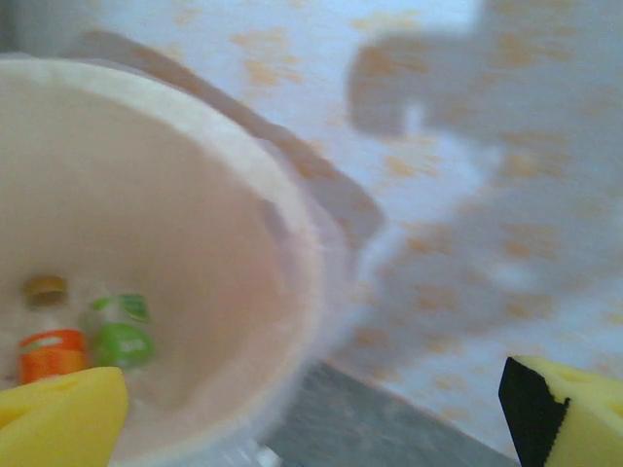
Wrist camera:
> What lateral offset separates the orange-labelled bottle at column 54, row 352 from the gripper's fingertips?
a) 255mm right b) 255mm left
b
> remaining fingertip advance to the pink liner at column 146, row 243?
a) 280mm b) 397mm
a
> Forward gap along the gripper's pointing direction between gripper tips and the orange-labelled bottle at column 54, row 352?
a) 214mm b) 106mm c) 434mm d) 52mm
a
> So is the pink liner at column 146, row 243 left of the fingers, or right of them?
a) right b) left
b
